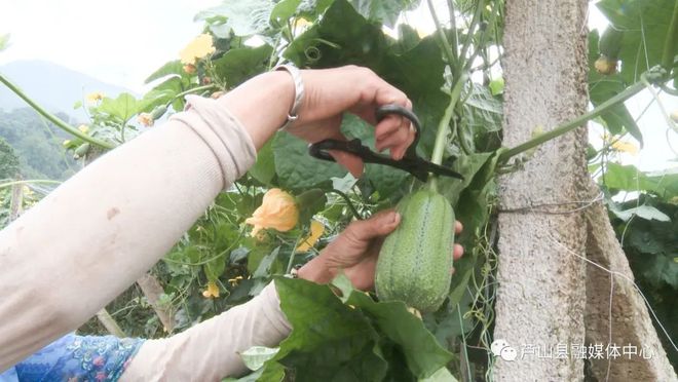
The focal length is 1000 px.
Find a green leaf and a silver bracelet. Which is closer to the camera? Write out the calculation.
Green leaf: pixel (472, 222), depth ~ 112.9 cm
Silver bracelet: pixel (296, 90), depth ~ 96.2 cm
Compare the depths: 96.2 < 112.9
Answer: silver bracelet
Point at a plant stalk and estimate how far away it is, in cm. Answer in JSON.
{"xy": [573, 122], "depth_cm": 106.3}
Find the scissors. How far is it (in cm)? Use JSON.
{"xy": [374, 157], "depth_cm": 107.7}
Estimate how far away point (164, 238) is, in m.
0.845
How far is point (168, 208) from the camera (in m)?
0.843
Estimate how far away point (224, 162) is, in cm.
87.0
